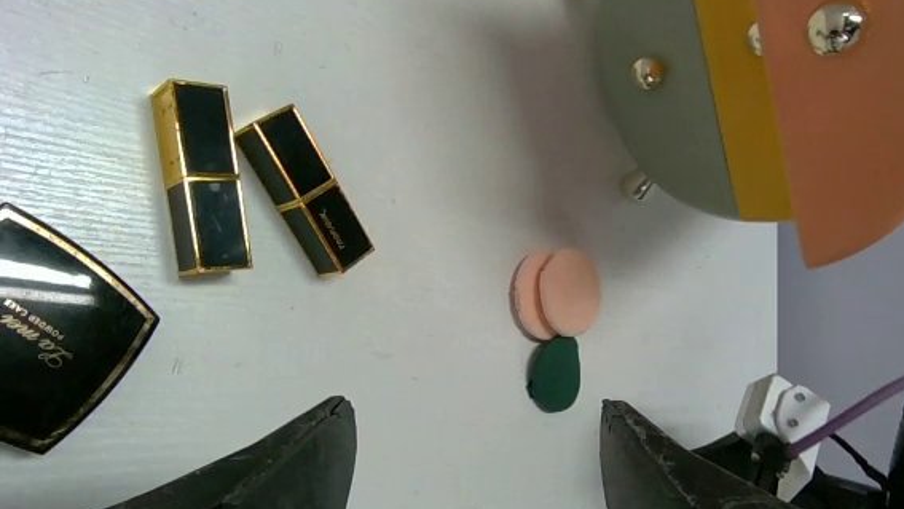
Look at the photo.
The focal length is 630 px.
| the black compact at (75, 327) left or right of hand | left |
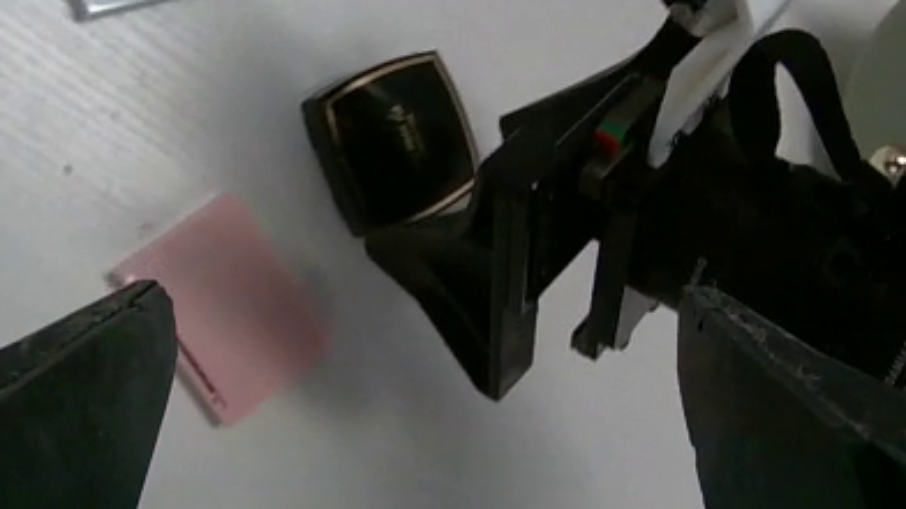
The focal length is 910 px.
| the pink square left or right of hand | left |
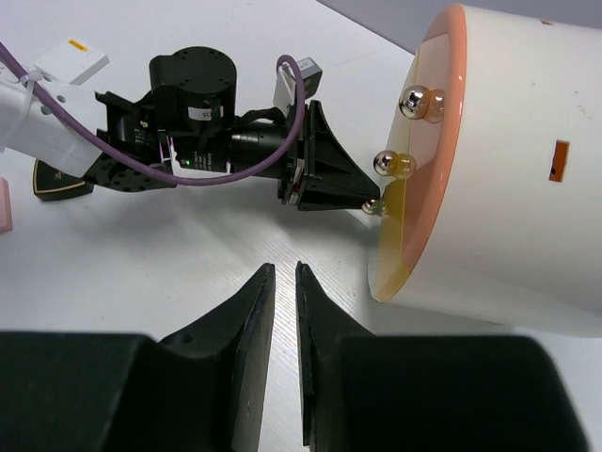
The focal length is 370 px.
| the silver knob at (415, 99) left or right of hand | right |
